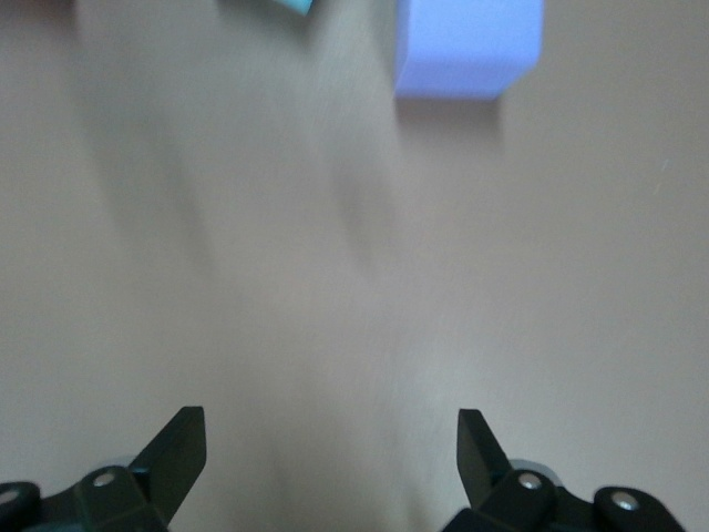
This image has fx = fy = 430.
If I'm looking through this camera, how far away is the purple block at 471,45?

19 centimetres

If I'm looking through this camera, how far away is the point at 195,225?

26 centimetres

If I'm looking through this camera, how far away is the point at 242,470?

28 centimetres

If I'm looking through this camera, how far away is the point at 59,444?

27 centimetres

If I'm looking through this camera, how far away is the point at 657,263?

27 centimetres

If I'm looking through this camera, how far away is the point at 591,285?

27 centimetres

